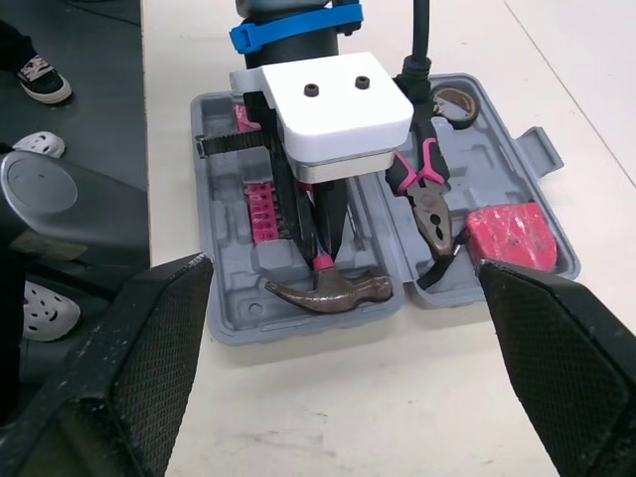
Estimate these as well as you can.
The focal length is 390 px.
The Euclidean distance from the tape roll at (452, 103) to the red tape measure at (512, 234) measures 13.6 cm.
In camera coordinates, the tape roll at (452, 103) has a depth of 33.9 cm.
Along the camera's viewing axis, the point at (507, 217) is 27.5 cm out.
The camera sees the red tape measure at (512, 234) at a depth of 26.9 cm.
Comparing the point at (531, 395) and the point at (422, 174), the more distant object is the point at (422, 174).
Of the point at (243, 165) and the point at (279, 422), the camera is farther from the point at (243, 165).
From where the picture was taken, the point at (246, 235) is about 26.1 cm away.
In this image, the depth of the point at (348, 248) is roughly 25.9 cm.
